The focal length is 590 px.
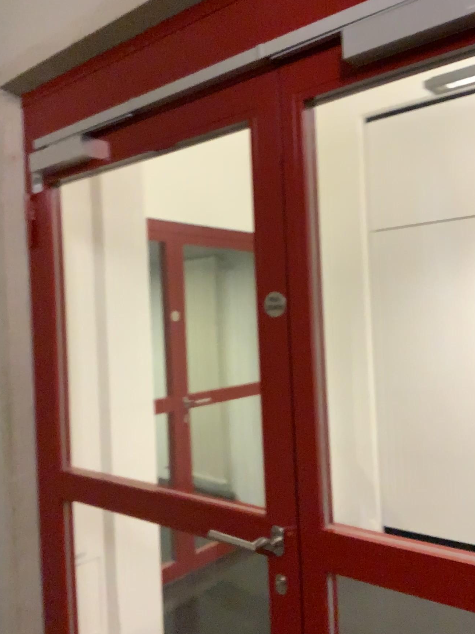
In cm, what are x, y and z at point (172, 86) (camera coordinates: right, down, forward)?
(-17, -60, 153)

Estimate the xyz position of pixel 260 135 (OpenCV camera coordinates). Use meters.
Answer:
(0.05, -0.42, 1.37)

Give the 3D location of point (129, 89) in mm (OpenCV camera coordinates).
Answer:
(-310, -650, 1668)

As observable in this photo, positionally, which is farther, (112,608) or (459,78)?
(459,78)

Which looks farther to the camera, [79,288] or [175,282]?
[175,282]

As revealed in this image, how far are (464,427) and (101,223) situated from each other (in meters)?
2.62

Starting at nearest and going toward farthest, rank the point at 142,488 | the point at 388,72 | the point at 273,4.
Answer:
the point at 388,72 < the point at 273,4 < the point at 142,488

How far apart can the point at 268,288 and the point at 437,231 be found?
9.17 feet

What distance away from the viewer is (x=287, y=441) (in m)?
1.36

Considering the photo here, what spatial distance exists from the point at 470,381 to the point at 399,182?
1.40m

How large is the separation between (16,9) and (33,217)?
27.6 inches

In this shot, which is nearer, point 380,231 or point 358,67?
point 358,67

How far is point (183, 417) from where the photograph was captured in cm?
305

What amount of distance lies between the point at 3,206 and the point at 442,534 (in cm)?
334

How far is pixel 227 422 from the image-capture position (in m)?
4.71

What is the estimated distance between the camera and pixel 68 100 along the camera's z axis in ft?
6.05

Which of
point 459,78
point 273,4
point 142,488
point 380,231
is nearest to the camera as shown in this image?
point 273,4

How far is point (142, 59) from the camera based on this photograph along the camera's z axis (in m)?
1.63

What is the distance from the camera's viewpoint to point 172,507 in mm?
1591

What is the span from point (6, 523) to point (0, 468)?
0.62 ft

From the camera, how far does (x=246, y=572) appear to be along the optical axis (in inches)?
136

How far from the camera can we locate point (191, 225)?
3.45 m

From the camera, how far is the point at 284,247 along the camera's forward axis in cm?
137
